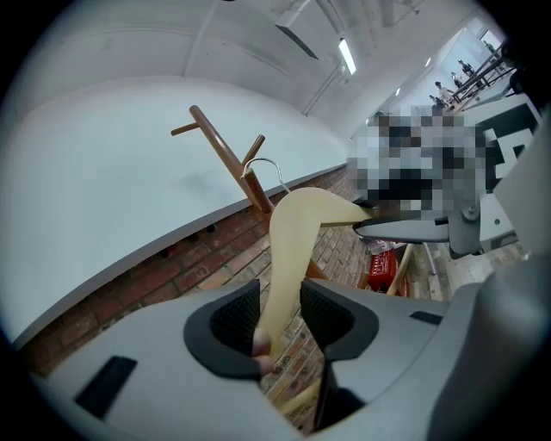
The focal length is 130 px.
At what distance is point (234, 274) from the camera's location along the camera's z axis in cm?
43.2

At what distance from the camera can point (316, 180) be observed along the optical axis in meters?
1.044

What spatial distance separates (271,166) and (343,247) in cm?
70.4

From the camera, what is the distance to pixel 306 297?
0.085m

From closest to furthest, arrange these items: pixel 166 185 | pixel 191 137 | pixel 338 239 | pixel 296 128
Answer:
pixel 166 185
pixel 191 137
pixel 338 239
pixel 296 128

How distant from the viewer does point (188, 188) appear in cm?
34.5

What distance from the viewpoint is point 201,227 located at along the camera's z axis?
0.386 meters

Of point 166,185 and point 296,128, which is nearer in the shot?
point 166,185

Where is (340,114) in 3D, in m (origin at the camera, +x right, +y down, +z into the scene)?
(1.286, -2.145, 2.078)

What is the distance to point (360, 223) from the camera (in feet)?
0.453

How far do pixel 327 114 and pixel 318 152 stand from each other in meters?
1.876

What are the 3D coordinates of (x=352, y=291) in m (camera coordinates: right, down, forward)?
(0.045, 0.044, 0.066)

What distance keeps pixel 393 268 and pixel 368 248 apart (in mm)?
291

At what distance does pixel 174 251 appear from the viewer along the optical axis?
0.359 meters

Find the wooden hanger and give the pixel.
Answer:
(297, 225)

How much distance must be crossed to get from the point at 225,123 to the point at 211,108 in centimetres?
18.5

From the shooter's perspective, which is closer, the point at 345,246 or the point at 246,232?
the point at 246,232

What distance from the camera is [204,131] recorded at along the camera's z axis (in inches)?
10.70
